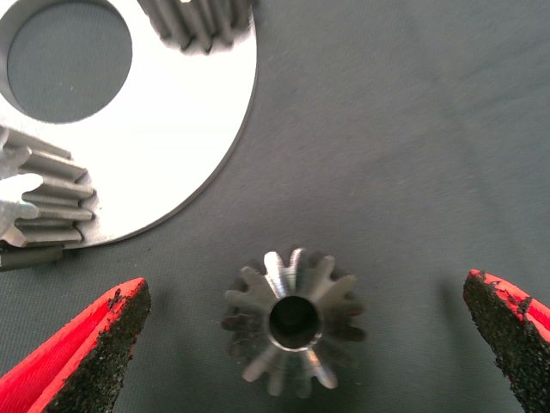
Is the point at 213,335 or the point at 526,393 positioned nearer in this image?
the point at 526,393

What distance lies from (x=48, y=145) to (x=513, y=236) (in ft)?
0.545

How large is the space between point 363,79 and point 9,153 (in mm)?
119

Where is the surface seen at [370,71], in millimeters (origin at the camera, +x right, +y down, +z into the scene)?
(35, -50, 127)

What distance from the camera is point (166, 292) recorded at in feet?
0.385

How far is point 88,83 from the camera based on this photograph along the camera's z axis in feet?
0.404

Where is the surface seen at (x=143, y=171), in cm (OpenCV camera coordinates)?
(-4.9, -1.1, 11.6)

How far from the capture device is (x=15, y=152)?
9.1 centimetres

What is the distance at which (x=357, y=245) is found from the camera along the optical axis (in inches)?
4.76

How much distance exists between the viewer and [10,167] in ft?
0.295

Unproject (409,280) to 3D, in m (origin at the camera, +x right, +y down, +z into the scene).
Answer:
(0.047, 0.029, 0.120)

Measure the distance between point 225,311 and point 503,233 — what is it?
10.6cm

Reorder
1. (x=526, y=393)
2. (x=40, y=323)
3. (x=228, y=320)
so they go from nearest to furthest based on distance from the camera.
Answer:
(x=526, y=393) < (x=228, y=320) < (x=40, y=323)

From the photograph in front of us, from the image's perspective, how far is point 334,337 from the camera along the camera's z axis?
0.094 metres

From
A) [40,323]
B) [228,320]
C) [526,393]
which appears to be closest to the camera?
[526,393]

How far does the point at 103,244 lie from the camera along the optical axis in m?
0.119

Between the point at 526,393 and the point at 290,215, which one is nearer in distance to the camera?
the point at 526,393

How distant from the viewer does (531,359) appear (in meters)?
0.072

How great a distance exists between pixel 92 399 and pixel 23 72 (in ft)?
0.398

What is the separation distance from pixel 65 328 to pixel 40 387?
0.040 ft

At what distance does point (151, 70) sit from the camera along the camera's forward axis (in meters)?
0.119

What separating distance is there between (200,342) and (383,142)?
9.9 cm
